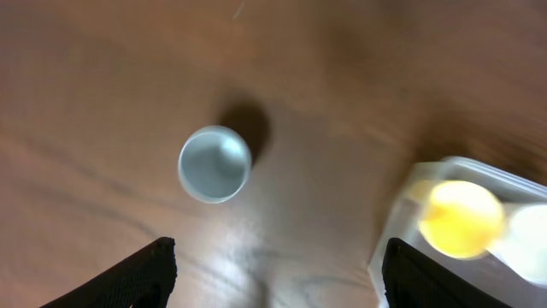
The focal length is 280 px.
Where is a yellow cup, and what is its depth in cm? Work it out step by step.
Location: (462, 222)
Opposite edges: (452, 257), (473, 184)
Span in pixels = √((473 − 452)² + (257 − 184)²) = 76 px
Actual span ≈ 8.1 cm
Distance from the camera = focal length × actual span / span in pixels = 280 × 8.1 / 76 = 29.8 cm
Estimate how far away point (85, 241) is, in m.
0.400
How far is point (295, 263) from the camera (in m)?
0.378
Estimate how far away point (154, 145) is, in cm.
38.7
